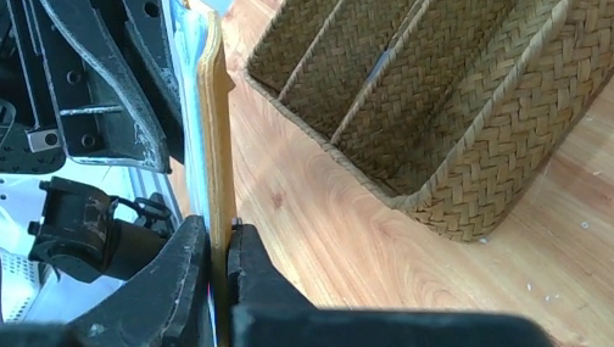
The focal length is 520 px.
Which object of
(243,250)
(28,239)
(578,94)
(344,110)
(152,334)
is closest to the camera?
(152,334)

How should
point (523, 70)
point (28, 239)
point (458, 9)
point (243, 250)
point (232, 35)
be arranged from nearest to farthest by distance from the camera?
point (243, 250) → point (523, 70) → point (458, 9) → point (28, 239) → point (232, 35)

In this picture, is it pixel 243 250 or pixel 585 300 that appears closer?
pixel 243 250

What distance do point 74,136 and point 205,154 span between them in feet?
0.445

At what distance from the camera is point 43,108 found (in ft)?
0.778

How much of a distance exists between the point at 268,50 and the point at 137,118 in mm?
286

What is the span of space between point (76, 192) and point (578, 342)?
1.415 feet

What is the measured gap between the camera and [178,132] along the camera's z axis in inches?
7.79

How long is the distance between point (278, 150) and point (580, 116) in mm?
263

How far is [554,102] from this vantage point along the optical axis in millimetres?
272

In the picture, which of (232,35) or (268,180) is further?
(232,35)

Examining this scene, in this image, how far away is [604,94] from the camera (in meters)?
0.285

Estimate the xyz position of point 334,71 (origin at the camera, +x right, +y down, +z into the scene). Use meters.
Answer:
(0.020, -0.079, 0.407)

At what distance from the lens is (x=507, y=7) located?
34.2cm

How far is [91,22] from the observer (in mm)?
208

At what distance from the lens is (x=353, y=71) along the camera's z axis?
1.357 ft

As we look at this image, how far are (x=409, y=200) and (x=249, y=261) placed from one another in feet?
0.559

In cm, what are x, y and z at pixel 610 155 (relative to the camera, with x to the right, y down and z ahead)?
(14.7, -0.9, 27.3)

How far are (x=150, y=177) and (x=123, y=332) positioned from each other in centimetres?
65.5

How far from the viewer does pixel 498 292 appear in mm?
290

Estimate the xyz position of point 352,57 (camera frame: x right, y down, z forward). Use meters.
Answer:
(0.034, -0.089, 0.408)

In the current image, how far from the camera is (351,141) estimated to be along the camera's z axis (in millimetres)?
339

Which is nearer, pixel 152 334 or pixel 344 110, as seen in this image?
pixel 152 334
